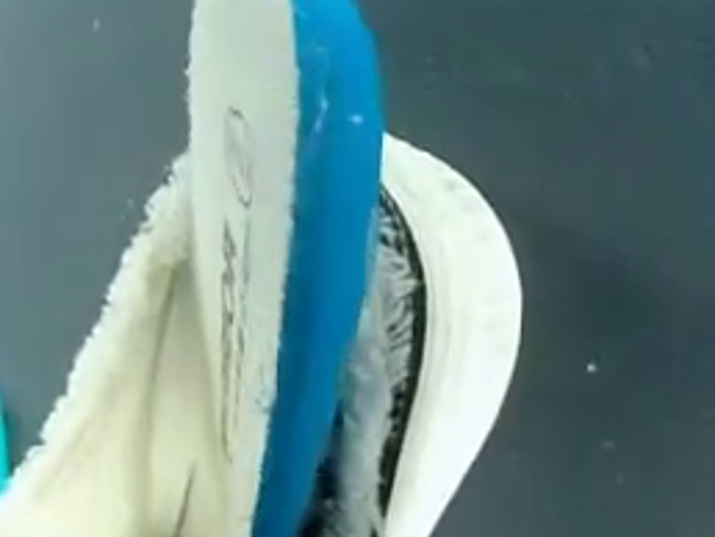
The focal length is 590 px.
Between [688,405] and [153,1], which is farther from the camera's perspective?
[153,1]

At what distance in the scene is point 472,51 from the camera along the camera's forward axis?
0.462 ft

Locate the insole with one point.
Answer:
(272, 231)

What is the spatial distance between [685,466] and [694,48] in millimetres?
96

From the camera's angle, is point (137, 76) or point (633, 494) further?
point (137, 76)

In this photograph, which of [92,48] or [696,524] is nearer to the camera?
[696,524]

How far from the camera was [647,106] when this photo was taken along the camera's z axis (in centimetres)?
12.1

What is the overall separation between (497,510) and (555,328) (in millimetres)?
50

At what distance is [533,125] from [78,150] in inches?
6.88

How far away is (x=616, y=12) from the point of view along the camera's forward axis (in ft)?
0.402

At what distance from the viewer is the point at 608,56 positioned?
12.5cm

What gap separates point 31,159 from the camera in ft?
0.770

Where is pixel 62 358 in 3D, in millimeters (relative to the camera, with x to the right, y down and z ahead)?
(-127, 37, 228)

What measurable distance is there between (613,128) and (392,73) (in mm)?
59

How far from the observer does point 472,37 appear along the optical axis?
0.141 metres

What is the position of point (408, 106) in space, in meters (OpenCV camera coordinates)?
(0.014, -0.043, 0.150)

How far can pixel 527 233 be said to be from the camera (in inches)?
5.38

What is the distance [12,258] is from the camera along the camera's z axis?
0.808ft
